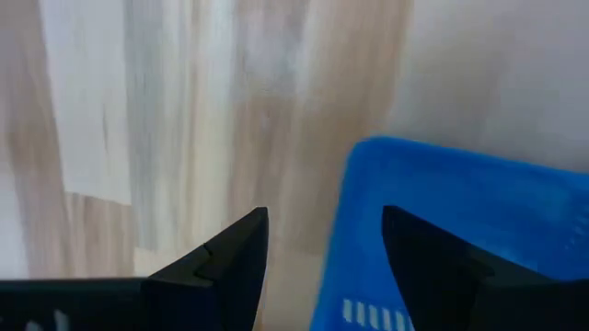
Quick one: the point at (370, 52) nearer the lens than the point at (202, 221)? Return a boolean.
True
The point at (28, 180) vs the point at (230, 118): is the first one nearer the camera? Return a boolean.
False
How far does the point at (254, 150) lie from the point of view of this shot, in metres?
Around 0.151 m.
